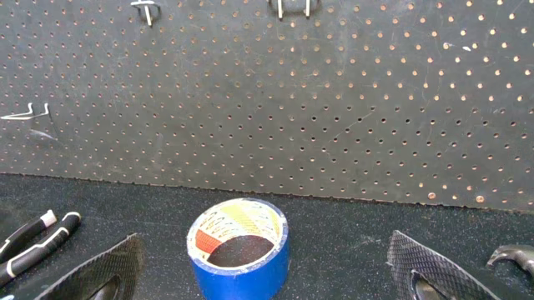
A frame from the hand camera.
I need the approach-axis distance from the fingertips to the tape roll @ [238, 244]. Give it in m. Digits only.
0.140
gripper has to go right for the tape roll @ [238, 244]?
no
